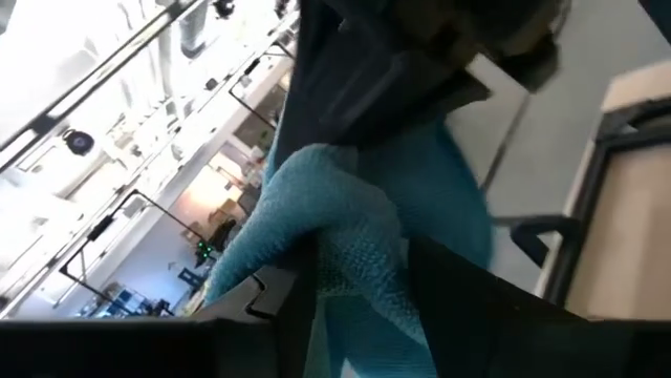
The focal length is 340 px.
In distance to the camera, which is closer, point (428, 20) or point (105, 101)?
point (428, 20)

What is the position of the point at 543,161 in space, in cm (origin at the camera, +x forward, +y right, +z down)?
(194.5, 118.8, -17.7)

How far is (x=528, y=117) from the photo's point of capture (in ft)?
7.688

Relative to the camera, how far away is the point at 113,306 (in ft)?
11.880

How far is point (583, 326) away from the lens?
42mm

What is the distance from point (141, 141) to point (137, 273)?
57.77 inches

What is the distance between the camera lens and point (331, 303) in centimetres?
11.0

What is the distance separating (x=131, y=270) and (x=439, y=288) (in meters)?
4.388

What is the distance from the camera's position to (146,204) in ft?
12.526

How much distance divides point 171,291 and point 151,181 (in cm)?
127.3

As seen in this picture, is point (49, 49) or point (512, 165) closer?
point (512, 165)

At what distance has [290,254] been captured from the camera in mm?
88

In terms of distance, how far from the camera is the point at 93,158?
3465 mm

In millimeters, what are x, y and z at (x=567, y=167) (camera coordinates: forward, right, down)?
(1768, 1208, -128)

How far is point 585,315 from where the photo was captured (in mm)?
376

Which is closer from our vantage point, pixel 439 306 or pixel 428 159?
pixel 439 306

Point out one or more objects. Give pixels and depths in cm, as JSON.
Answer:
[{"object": "blue towel", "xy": [356, 257], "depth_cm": 9.5}]

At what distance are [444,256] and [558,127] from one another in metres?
2.378
